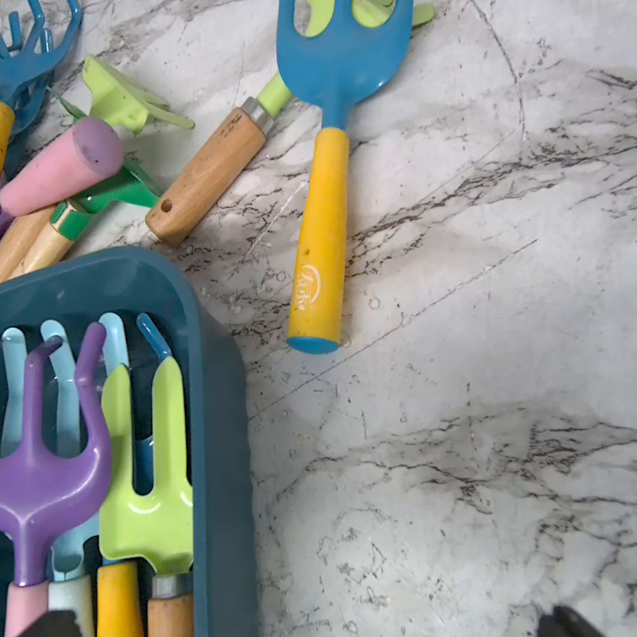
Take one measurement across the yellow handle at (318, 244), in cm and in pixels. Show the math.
True size ≈ 10.6 cm
Endpoints: (313, 352), (324, 128)
Size in pixels = √((324 − 313)² + (352 − 128)²) = 224 px
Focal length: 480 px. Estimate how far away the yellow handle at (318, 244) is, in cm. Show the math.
Depth = focal length × true size ÷ size in pixels = 480 × 10.6 ÷ 224 = 22.7 cm
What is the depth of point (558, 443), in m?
0.19
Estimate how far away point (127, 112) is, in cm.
28.4
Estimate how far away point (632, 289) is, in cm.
19.8
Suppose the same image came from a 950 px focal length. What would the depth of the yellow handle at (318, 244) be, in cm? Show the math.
Depth = focal length × true size ÷ size in pixels = 950 × 10.6 ÷ 224 = 45.0 cm
